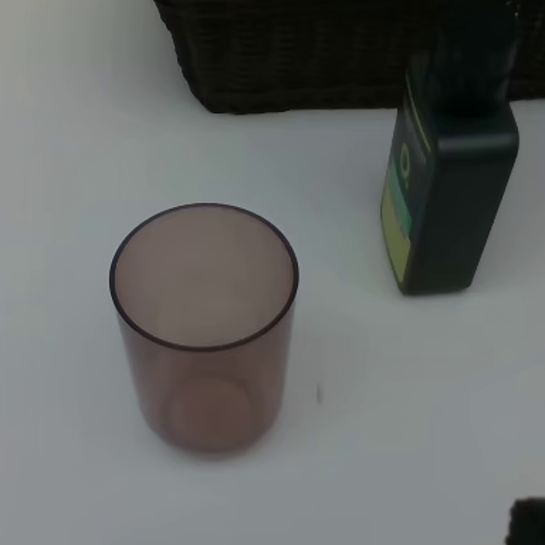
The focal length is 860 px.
1. If a scanner read this picture from top to bottom, which of the bottle at 450,188 or the mauve cup would get scanned last?
the mauve cup
2. After mirroring the image horizontally, which of the two has the larger x coordinate, the mauve cup or the bottle at 450,188?
the mauve cup
3. Sliding the bottle at 450,188 toward the mauve cup? Push it right or left, as the camera sees it?
left
